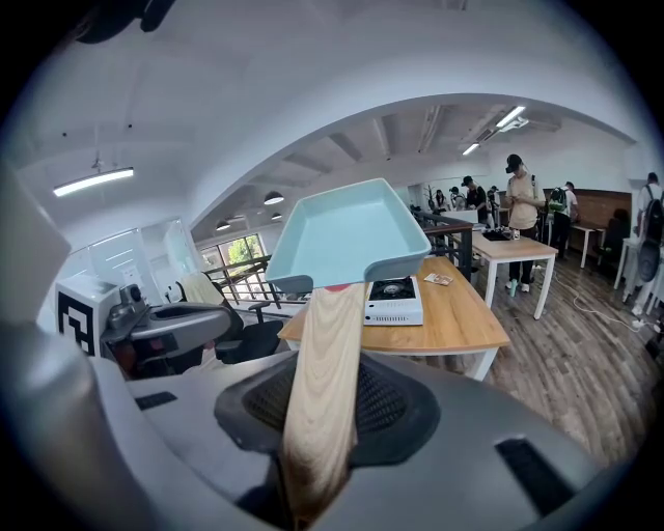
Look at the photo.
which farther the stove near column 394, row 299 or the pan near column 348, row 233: the stove
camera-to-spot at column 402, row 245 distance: 0.16 m
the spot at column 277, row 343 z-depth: 1.23 m
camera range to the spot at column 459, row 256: 1.34 m
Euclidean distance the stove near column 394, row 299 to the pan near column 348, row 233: 0.55 m
